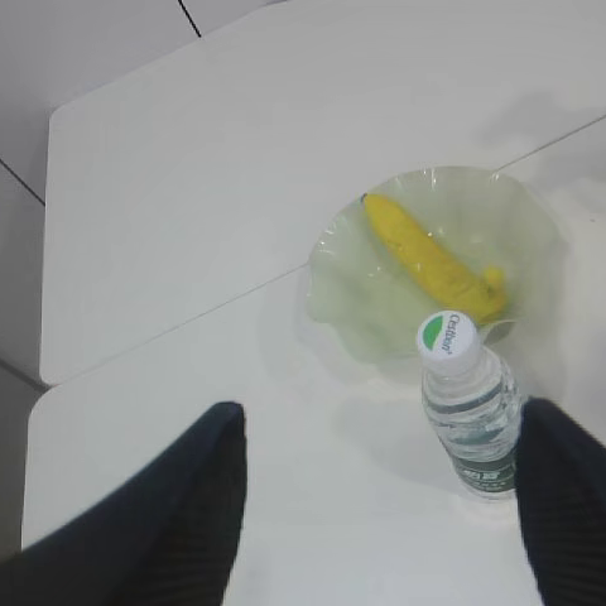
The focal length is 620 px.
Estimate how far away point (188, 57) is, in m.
1.022
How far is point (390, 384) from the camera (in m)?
0.525
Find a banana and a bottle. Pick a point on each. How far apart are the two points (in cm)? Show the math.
Banana: at (445, 278), depth: about 52.1 cm
Bottle: at (472, 400), depth: about 34.2 cm
Offset in the image plane: about 6.9 cm
Depth offset = 52.1 - 34.2 = 17.9 cm
Distance = sqrt(offset in the image plane^2 + depth offset^2) = sqrt(6.9^2 + 17.9^2) = 19.2 cm
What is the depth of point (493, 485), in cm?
40.6
